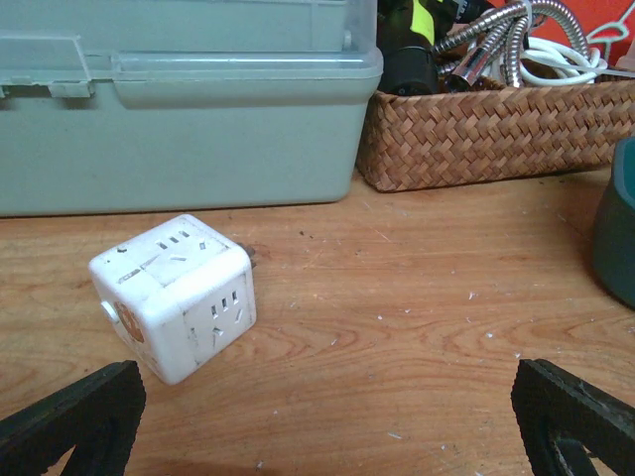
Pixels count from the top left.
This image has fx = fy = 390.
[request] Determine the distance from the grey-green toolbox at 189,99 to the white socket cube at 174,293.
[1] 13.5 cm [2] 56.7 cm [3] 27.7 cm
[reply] 1
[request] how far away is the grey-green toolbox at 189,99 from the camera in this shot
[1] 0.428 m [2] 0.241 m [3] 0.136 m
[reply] 2
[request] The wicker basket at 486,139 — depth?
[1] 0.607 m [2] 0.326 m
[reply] 2
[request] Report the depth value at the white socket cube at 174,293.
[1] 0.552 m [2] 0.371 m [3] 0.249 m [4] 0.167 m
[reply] 4
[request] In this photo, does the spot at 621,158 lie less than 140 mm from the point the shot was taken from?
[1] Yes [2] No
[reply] 2
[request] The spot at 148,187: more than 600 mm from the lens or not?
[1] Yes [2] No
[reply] 2
